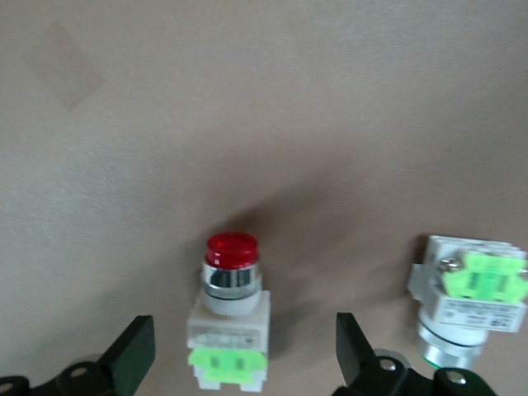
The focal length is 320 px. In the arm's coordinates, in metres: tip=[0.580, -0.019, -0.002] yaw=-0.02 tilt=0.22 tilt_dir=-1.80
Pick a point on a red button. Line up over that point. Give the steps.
Red button: pixel (228, 305)
Where the gripper would land: (246, 322)
Gap right in the picture ≈ -0.005 m
Gap up in the picture ≈ 0.021 m
Picture right, in the arm's axes = (cos(yaw), sin(yaw)) = (cos(-0.02), sin(-0.02)) = (1.000, -0.020)
Picture up, in the arm's axes = (-sin(yaw), cos(yaw)) = (0.020, 1.000)
Move = gap right * picture right + gap up * picture up = -0.005 * (1.000, -0.020) + 0.021 * (0.020, 1.000) = (-0.005, 0.021) m
Target = tip + move = (0.580, -0.019) + (-0.005, 0.021) = (0.575, 0.002) m
Length of the move = sqrt((-0.005)^2 + 0.021^2) = 0.022 m
Lined up to begin with (within 0.02 m)? 0.022 >= 0.02, so no
